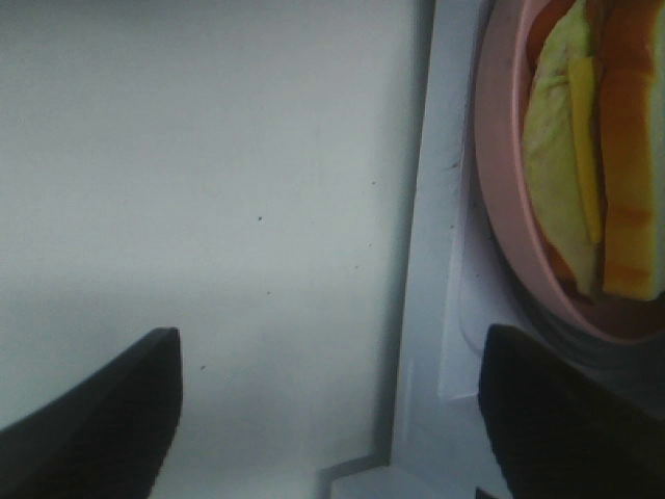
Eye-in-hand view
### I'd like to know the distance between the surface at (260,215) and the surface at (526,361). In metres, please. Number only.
0.157

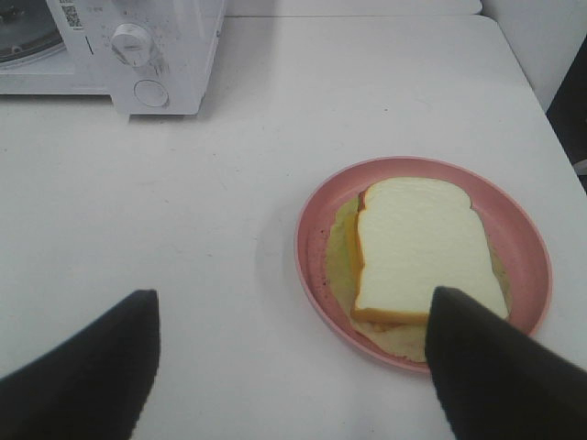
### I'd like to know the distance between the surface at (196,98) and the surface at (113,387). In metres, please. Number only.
0.454

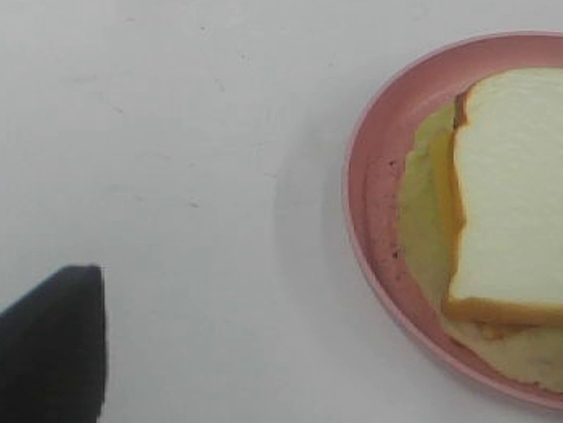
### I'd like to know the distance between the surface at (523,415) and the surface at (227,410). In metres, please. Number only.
0.126

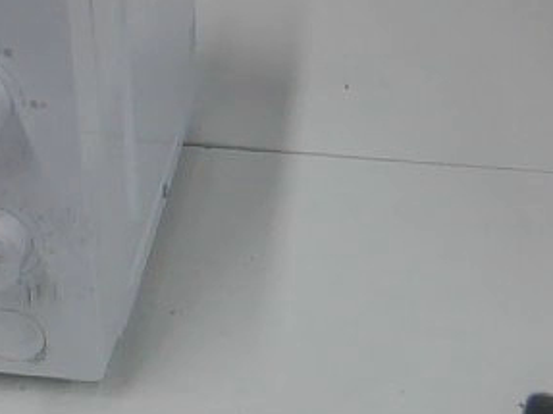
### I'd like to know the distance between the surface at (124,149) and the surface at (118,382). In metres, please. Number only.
0.130

